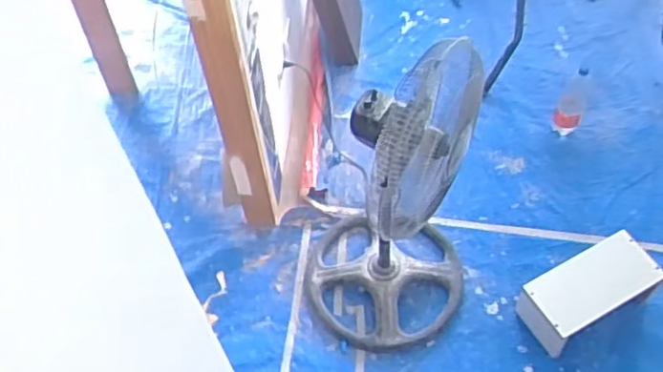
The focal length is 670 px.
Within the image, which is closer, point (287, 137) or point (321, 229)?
point (321, 229)

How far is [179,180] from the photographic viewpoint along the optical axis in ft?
7.450

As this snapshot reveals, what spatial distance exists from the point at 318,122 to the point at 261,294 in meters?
0.667

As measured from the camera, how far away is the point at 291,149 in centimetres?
235.4

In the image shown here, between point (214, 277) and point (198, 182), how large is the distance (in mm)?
377

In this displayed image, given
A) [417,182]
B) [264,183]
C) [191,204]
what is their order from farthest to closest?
[191,204] > [264,183] > [417,182]

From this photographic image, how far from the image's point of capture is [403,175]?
1.548 meters

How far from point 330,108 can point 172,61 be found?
2.278ft

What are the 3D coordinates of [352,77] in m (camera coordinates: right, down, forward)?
(0.077, -0.407, 2.530)

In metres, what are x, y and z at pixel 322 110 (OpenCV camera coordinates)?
(-0.032, -0.270, 2.400)

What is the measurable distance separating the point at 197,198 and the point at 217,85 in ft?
2.170

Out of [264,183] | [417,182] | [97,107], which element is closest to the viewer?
[417,182]

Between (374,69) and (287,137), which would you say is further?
(374,69)

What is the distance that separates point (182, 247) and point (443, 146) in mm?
1004

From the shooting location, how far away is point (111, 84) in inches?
99.17

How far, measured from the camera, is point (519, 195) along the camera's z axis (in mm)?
2156

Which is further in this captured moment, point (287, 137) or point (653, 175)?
point (287, 137)

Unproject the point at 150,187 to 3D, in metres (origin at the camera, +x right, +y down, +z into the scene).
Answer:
(-0.606, 0.005, 2.256)

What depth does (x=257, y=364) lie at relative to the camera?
6.078 feet

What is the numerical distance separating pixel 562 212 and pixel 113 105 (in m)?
1.618

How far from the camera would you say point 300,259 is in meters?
2.070

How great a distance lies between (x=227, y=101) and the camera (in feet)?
5.682

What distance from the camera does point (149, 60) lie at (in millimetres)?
2684
